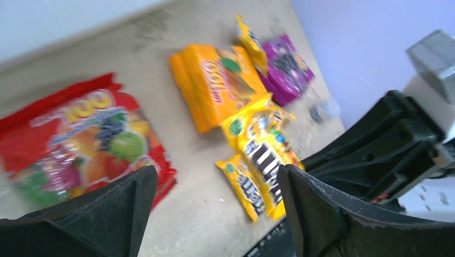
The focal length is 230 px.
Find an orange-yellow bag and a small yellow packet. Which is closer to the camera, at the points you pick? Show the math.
Orange-yellow bag: at (220, 85), depth ≈ 34.8 cm
Small yellow packet: at (247, 37), depth ≈ 44.9 cm
Compare the depths: 34.8 < 44.9
Answer: orange-yellow bag
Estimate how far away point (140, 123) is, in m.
0.260
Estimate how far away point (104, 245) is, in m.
0.087
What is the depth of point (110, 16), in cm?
27.3
